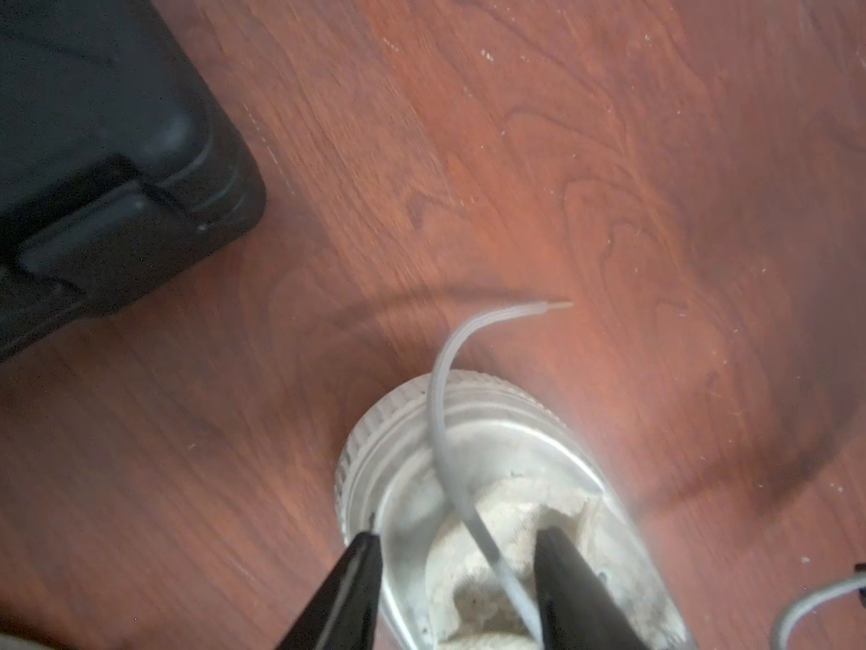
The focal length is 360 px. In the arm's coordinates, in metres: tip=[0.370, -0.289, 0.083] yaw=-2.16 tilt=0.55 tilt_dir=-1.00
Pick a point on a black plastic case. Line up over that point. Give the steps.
Black plastic case: at (62, 169)
Where the gripper would land: (454, 525)
Error right in the picture ~ -0.088 m
Error up in the picture ~ 0.083 m
Picture right, in the arm's axes = (cos(yaw), sin(yaw)) = (cos(-2.16), sin(-2.16)) = (-0.556, -0.831)
Picture up, in the arm's axes = (-sin(yaw), cos(yaw)) = (0.831, -0.556)
Move = error right * picture right + error up * picture up = -0.088 * (-0.556, -0.831) + 0.083 * (0.831, -0.556) = (0.118, 0.027) m
Goal = tip + move = (0.370, -0.289) + (0.118, 0.027) = (0.488, -0.262) m
Length of the move = sqrt(0.118**2 + 0.027**2) = 0.121 m
Lined up before moving (within 0.02 m)? 0.121 >= 0.02, so no
